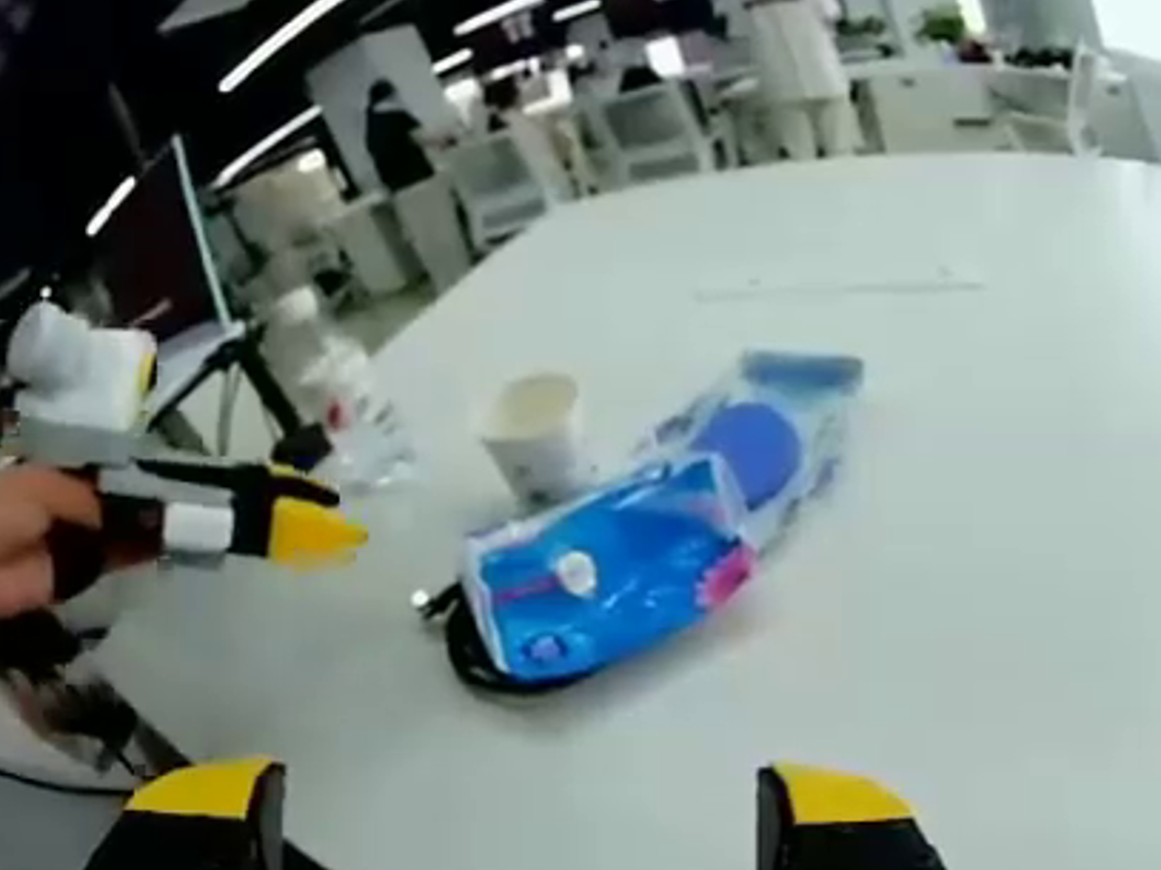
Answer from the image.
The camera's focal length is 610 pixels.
### Would an on-camera flash light the bottle located at column 320, row 363 more strongly than the small blue packet located at column 574, row 586?
no

### In Hebrew reading order, which of the paper cup or the bottle located at column 320, row 363 would be read first?
the paper cup

### If a scanner bar swept this photo starting at its right side, which would it pass over sooner, the bottle located at column 320, row 363 or the small blue packet located at column 574, row 586?
the small blue packet

### If this photo were rotated 180 degrees, which would then sit nearer the top edge, the small blue packet located at column 574, row 586 or the paper cup?
the small blue packet

### Trimming the image upward from its lower edge, which of the small blue packet located at column 574, row 586 or the paper cup is the last to be trimmed off?
the paper cup

### After exchanging the positions of the bottle located at column 320, row 363 and the small blue packet located at column 574, row 586, would the camera see the small blue packet located at column 574, row 586 as the nearer of the two?
no

